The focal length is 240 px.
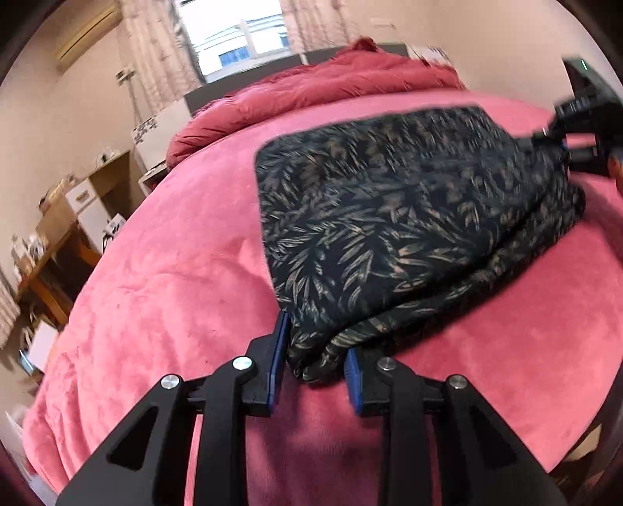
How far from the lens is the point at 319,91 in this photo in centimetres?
89.8

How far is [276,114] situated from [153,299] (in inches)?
38.90

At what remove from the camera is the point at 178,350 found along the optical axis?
0.453 ft

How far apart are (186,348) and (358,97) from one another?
1.14m

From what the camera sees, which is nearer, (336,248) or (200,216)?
(336,248)

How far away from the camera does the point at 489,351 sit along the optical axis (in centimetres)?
8.9

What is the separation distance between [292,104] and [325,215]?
1.01 metres

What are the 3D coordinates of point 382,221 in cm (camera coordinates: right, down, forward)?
(3.6, -2.1, 11.9)

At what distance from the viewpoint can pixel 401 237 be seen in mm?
108

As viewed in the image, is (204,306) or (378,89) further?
(378,89)

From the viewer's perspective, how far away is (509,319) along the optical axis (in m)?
0.10

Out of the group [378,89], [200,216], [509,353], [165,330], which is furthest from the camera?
[378,89]

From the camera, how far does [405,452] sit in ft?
0.14

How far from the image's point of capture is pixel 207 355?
13.0cm

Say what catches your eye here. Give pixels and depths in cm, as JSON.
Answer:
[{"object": "pink bedspread", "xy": [163, 311], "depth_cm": 17.5}]

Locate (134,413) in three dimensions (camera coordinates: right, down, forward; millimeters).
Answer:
(-52, 44, 45)

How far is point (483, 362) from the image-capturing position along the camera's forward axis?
87 mm

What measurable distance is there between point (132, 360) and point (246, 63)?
212.0 centimetres
